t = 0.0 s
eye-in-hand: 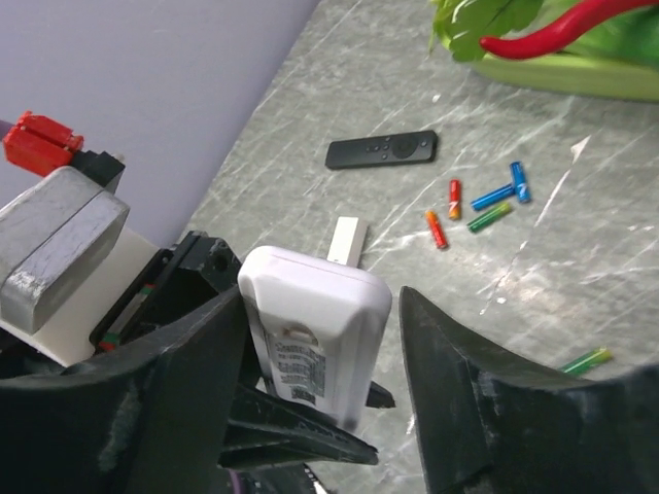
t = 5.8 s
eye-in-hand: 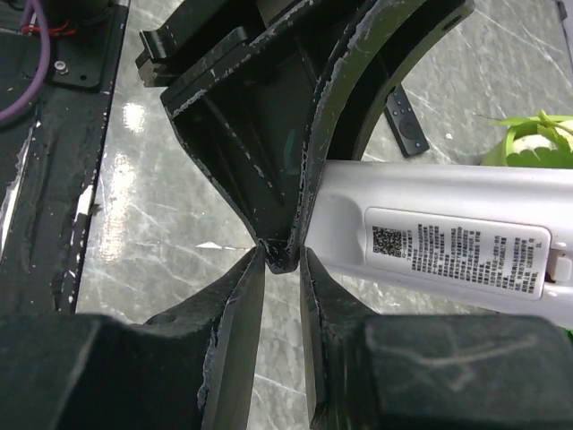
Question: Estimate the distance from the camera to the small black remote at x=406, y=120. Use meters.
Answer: About 0.466 m

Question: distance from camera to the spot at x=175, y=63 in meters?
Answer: About 0.124 m

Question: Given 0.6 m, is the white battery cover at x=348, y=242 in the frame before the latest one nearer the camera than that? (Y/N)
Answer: Y

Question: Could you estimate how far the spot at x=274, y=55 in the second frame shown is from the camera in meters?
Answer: About 0.108 m

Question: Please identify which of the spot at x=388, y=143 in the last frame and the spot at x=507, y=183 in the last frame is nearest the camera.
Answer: The spot at x=507, y=183 in the last frame

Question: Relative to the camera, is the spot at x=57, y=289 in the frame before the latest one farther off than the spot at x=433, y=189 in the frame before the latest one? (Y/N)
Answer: N

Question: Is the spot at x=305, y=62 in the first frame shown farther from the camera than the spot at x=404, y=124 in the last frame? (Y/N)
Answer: Y

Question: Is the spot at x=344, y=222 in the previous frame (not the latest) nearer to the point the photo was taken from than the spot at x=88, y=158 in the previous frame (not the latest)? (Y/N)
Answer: N

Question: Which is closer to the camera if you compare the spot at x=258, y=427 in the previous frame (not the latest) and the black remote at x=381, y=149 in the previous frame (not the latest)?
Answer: The spot at x=258, y=427 in the previous frame (not the latest)

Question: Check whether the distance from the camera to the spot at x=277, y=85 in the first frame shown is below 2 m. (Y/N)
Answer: Y

